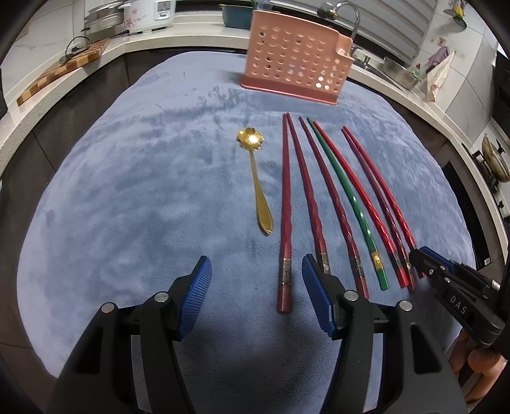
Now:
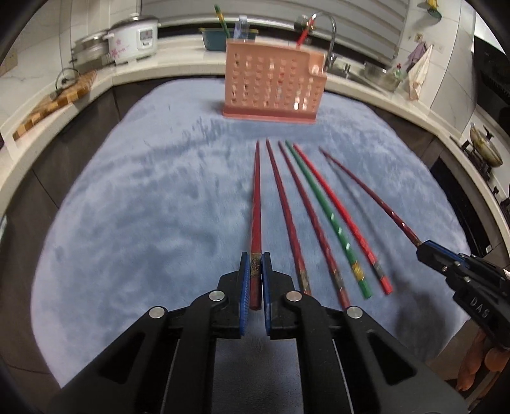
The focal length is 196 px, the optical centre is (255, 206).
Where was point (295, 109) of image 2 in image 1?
[318, 88]
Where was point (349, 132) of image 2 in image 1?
[369, 119]
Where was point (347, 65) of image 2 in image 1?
[367, 57]
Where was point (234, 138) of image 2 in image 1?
[253, 107]
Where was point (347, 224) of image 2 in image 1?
[368, 209]
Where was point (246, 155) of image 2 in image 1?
[266, 125]
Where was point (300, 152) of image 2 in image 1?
[321, 131]
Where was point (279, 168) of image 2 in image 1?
[301, 143]
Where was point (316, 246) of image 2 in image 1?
[337, 228]
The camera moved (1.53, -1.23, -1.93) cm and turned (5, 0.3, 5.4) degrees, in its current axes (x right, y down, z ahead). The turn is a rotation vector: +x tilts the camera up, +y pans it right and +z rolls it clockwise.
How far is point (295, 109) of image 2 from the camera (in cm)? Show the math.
Same point in image 1: (318, 88)
Lens distortion: too large to triangulate
Estimated depth ≈ 32.7 cm
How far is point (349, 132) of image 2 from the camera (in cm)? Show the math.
Same point in image 1: (369, 119)
Lens distortion: too large to triangulate
Estimated depth ≈ 34.4 cm
